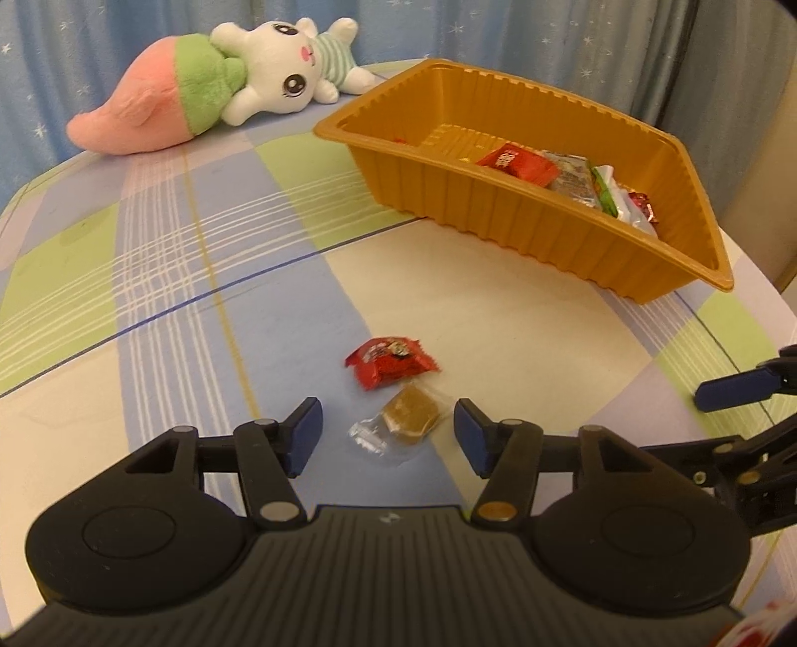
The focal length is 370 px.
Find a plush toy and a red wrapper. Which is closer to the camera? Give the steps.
Plush toy: at (173, 93), depth ≈ 27.0 cm
Red wrapper: at (383, 360), depth ≈ 17.3 cm
Compare the depths: 17.3 < 27.0
Closer to the camera: red wrapper
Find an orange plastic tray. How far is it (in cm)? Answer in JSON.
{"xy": [449, 111], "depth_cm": 33.6}
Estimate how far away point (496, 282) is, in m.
0.223
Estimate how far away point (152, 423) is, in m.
0.162
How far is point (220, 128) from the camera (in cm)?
36.4
